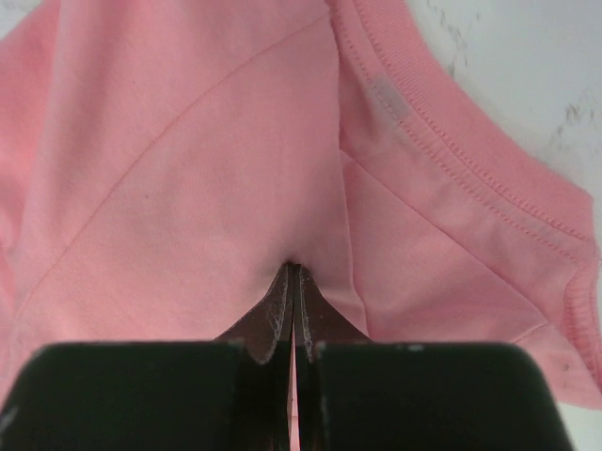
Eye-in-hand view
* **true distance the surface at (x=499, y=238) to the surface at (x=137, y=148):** 142 mm
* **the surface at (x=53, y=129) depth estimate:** 144 mm
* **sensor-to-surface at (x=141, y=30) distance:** 133 mm
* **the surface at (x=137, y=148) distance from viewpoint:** 145 mm
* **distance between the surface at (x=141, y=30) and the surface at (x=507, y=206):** 146 mm
